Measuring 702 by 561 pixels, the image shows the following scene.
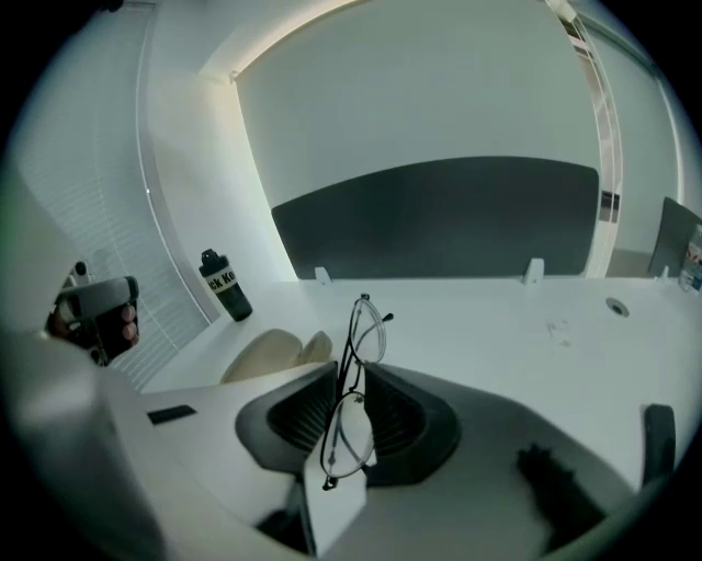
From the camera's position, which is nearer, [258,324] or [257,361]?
[257,361]

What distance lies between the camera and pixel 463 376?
0.174 metres

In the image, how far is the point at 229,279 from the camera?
1.278 ft

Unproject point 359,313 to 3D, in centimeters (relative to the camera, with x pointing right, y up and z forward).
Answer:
(1.3, -7.0, 33.7)

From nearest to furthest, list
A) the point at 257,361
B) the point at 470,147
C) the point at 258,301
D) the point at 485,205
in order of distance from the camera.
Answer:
1. the point at 257,361
2. the point at 485,205
3. the point at 470,147
4. the point at 258,301

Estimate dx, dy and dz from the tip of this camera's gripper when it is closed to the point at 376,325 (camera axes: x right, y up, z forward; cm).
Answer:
(5.1, -3.2, 19.1)

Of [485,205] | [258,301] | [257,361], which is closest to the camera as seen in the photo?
[257,361]

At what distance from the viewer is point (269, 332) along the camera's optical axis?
27.2 centimetres

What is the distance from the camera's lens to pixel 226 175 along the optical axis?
1.586 ft

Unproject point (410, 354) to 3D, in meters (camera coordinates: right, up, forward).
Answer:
(0.087, -0.112, 0.229)

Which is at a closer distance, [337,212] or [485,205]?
[485,205]

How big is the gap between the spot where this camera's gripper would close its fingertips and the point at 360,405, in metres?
0.110

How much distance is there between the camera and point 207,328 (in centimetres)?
44.1

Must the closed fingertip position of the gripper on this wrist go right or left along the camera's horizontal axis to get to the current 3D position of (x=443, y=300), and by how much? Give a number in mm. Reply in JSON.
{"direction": "right", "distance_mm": 188}

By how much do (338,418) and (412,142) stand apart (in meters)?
0.611

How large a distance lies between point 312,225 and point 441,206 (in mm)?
301

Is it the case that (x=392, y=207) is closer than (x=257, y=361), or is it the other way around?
(x=257, y=361)

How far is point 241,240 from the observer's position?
57.6 centimetres

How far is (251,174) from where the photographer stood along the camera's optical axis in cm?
56.2

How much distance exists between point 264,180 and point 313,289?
1.709ft

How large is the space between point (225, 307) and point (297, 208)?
348mm

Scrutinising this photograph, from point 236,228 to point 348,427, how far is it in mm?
704

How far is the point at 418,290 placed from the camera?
1.157 feet

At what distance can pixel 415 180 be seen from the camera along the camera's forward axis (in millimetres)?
271

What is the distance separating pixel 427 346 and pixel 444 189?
0.277 metres

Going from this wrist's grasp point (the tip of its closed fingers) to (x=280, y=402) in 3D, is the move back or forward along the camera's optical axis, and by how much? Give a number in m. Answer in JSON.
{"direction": "back", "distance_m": 0.050}

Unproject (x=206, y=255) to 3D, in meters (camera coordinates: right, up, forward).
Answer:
(-0.373, 0.061, 0.340)
